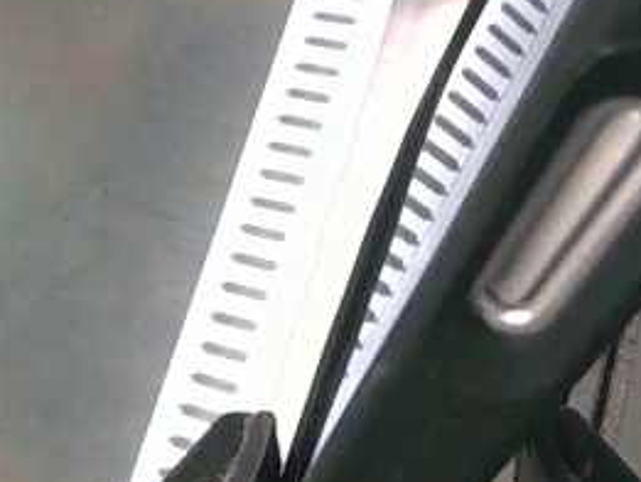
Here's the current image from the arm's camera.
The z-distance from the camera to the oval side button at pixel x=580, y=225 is 62 mm.
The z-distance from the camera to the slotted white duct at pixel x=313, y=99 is 364 mm.
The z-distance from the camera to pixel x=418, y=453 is 77 mm.
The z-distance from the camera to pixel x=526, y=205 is 62 mm.
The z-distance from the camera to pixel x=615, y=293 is 65 mm.
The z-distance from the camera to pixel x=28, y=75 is 404 mm.
